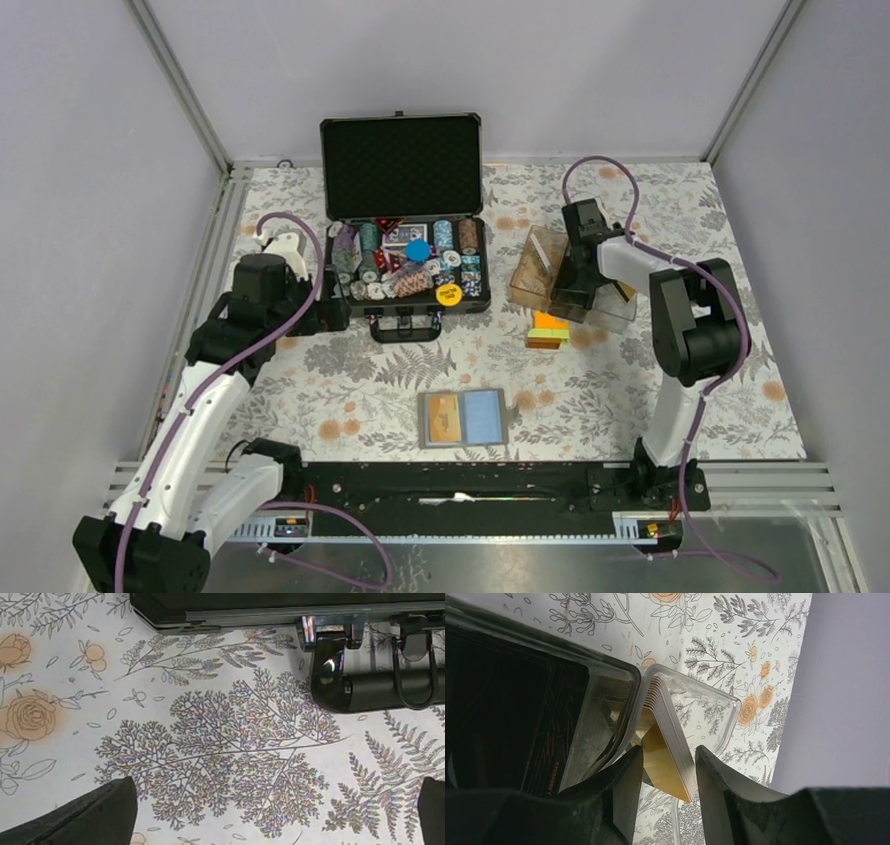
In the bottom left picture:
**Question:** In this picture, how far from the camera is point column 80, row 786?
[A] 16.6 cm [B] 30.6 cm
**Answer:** [B]

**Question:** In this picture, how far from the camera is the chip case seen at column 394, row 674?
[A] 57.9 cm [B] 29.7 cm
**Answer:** [B]

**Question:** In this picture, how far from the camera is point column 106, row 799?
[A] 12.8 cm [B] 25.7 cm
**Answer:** [A]

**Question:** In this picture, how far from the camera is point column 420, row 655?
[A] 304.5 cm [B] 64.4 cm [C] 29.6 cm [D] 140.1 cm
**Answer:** [C]

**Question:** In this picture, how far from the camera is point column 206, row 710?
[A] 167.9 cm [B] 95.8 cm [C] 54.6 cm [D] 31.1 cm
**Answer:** [D]

